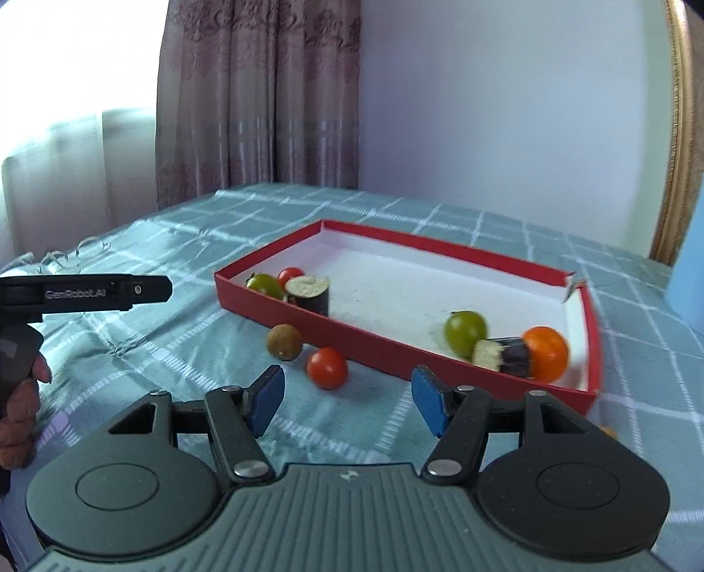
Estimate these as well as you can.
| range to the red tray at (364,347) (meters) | 0.22 |
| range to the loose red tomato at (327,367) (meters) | 0.20 |
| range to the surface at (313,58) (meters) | 1.05 |
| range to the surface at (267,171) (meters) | 1.06 |
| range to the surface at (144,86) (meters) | 0.73 |
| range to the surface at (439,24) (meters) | 0.89 |
